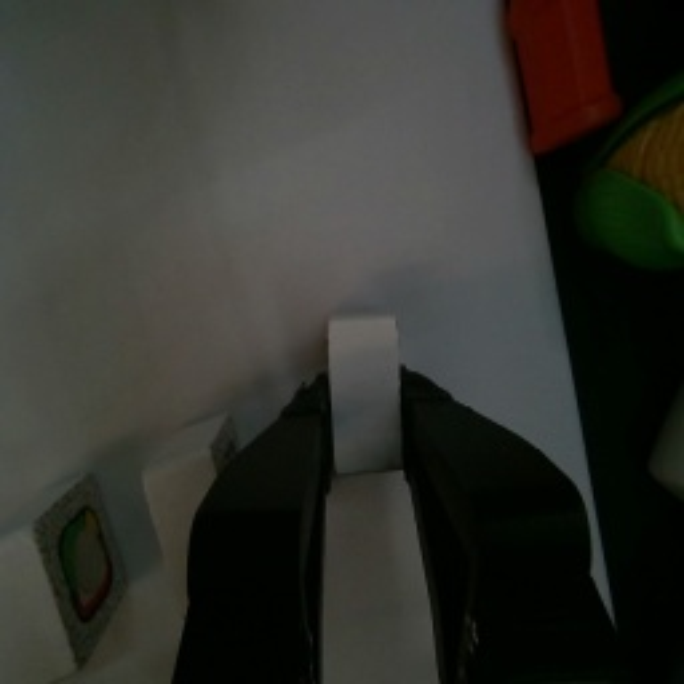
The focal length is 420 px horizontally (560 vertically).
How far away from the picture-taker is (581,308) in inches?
6.66

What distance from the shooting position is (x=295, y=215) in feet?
0.52

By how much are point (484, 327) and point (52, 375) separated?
0.17 metres

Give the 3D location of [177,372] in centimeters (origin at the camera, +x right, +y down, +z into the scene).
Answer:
(-6.1, 0.8, 15.7)

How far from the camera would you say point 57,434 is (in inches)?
6.08

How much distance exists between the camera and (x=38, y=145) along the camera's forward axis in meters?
0.15

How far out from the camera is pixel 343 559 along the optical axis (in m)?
0.16

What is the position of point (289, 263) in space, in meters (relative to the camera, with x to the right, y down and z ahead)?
(-0.019, -0.023, 0.159)

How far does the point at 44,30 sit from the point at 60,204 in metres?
0.05

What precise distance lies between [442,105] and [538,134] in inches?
1.44

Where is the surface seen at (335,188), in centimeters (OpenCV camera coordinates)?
(-0.2, -4.4, 15.9)

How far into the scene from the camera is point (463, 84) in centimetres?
16.2

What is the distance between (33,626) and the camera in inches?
4.89

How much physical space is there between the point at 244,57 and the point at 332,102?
3.5 centimetres

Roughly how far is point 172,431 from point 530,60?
6.59 inches

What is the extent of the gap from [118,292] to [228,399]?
0.05 metres

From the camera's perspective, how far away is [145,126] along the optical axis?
0.505ft

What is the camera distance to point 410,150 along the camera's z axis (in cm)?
16.1
